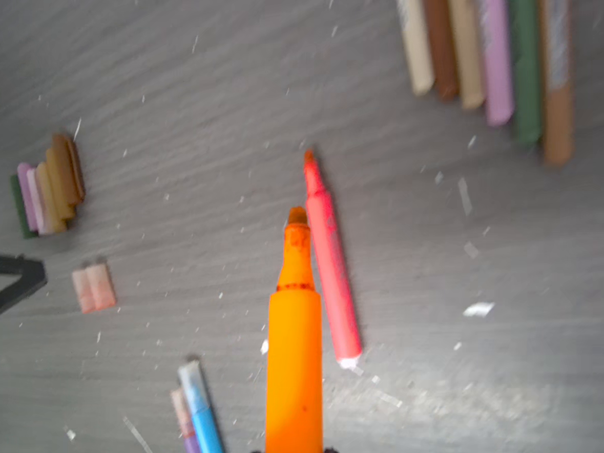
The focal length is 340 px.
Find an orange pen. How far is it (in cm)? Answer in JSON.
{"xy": [295, 432], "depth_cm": 8.2}
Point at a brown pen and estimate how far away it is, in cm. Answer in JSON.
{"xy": [445, 82], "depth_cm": 17.0}
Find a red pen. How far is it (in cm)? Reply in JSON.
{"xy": [332, 272], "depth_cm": 20.3}
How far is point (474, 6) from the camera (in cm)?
15.8
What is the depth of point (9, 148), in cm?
36.2
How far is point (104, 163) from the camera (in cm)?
30.0
